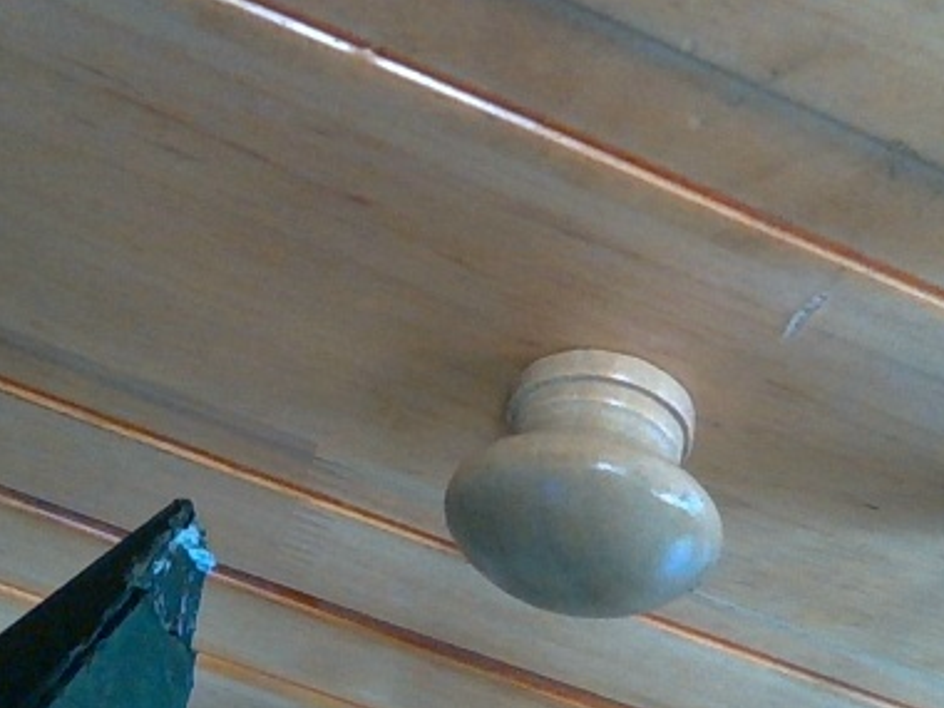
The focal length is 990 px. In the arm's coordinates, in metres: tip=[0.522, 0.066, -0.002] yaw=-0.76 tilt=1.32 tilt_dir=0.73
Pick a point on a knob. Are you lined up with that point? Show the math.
Knob: at (585, 498)
Where the gripper would land if it went straight down: (590, 525)
Offset right in the image ≈ -0.007 m
Offset up in the image ≈ -0.010 m (measured parallel to the ground, though from here the point appears above the landing spot)
Image right, in the arm's axes = (cos(yaw), sin(yaw)) = (cos(-0.76), sin(-0.76)) = (0.725, -0.689)
Image up, in the arm's axes = (-sin(yaw), cos(yaw)) = (0.689, 0.725)
Move = offset right · image right + offset up · image up = -0.007 · (0.725, -0.689) + (-0.010) · (0.689, 0.725) = (-0.012, -0.002) m
New position = tip + move = (0.522, 0.066) + (-0.012, -0.002) = (0.510, 0.064) m
Length of the move = √((-0.012)² + (-0.002)²) = 0.012 m
Lined up (within 0.02 m)? 0.012 < 0.02, so yes
